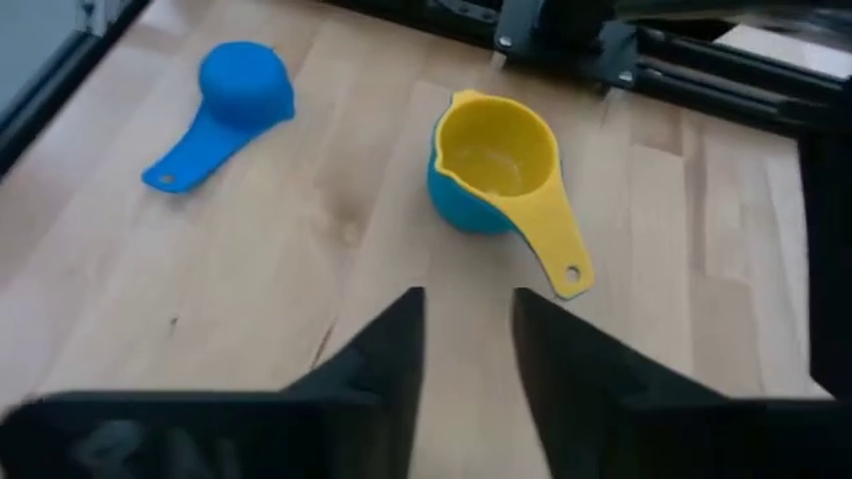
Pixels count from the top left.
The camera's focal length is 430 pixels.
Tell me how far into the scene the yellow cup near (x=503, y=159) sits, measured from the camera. 29.0 centimetres
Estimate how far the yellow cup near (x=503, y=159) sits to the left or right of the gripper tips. right 4.1 centimetres
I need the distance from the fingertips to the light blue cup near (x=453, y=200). 16.5 centimetres
